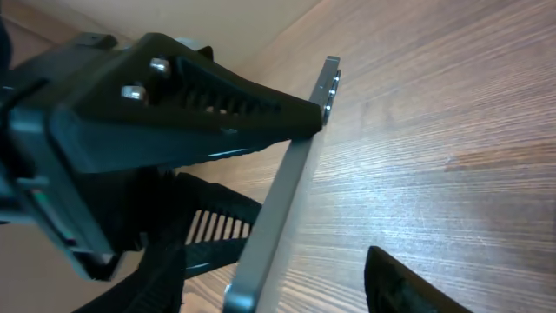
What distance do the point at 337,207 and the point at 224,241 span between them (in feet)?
0.745

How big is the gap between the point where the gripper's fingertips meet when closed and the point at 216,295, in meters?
0.458

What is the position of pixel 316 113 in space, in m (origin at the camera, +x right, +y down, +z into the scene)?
(0.016, -0.016, 0.109)

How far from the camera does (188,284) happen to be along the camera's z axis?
593 mm

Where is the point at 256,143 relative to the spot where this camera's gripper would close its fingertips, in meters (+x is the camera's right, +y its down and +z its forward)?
(-0.006, -0.039, 0.003)

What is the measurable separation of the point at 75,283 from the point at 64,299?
0.110 feet

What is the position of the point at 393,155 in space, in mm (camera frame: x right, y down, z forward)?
(128, -1, 304)

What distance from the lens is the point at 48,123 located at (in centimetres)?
7.5

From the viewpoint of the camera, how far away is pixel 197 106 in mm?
110

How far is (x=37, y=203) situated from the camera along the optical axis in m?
0.096

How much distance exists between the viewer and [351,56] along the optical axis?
424 mm

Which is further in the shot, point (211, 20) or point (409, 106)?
point (211, 20)

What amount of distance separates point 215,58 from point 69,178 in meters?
0.780

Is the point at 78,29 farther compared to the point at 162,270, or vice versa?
the point at 78,29

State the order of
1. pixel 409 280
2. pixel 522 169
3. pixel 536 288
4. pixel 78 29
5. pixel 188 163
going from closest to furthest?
pixel 409 280 < pixel 188 163 < pixel 536 288 < pixel 522 169 < pixel 78 29

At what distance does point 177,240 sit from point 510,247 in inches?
8.92

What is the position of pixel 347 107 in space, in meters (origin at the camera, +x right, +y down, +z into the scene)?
(0.100, -0.067, 0.392)

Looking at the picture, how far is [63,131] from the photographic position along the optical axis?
0.074 meters

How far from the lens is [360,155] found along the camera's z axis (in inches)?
13.41

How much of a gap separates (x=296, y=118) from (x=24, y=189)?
94 millimetres

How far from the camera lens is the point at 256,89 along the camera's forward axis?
11.0cm

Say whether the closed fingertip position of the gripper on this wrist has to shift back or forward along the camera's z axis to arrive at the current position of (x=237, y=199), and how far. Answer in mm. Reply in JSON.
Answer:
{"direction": "forward", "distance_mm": 63}

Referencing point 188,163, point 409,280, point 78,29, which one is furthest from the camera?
point 78,29

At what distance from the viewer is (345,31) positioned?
18.12 inches

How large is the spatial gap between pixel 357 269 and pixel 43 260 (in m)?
0.670

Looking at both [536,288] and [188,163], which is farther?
[536,288]

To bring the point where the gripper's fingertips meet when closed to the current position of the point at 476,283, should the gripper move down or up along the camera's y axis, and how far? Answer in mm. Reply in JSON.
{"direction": "down", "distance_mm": 60}
